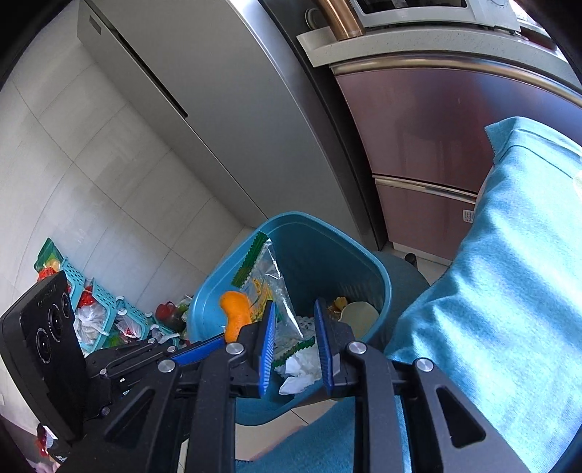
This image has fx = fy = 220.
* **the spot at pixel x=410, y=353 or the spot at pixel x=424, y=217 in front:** The spot at pixel x=410, y=353
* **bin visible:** Y
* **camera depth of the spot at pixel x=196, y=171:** 1.073 m
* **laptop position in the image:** Not in this picture
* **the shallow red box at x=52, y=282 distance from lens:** Shallow red box not found
